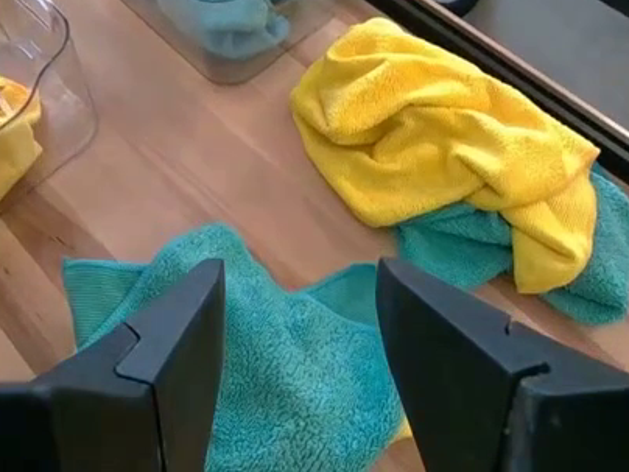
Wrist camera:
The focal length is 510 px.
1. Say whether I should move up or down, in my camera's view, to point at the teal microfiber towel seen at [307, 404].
down
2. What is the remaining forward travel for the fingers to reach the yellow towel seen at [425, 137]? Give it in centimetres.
approximately 25.8 centimeters
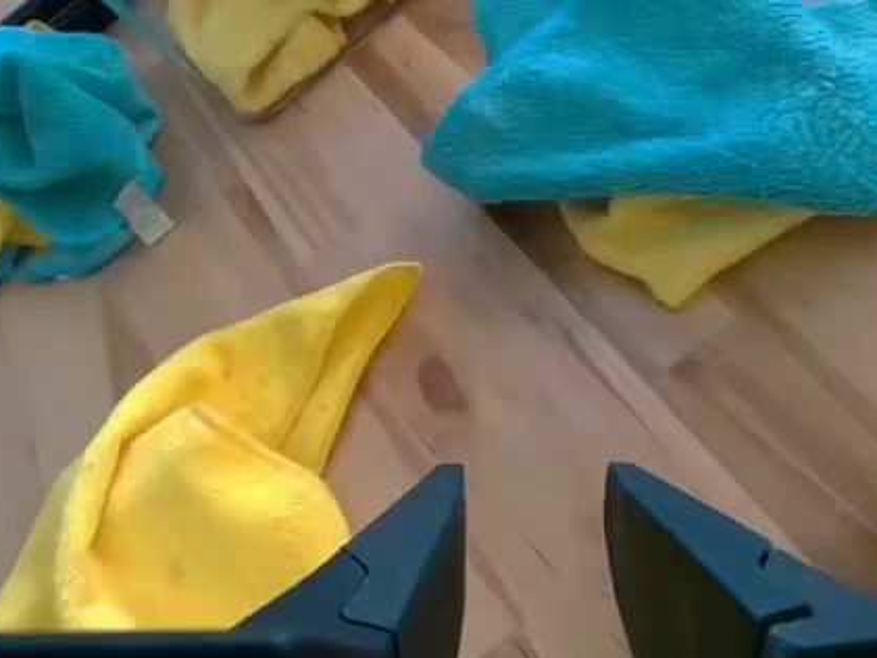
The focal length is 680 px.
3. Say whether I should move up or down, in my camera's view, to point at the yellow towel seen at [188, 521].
down
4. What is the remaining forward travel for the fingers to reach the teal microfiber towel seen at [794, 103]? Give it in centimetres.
approximately 15.0 centimeters
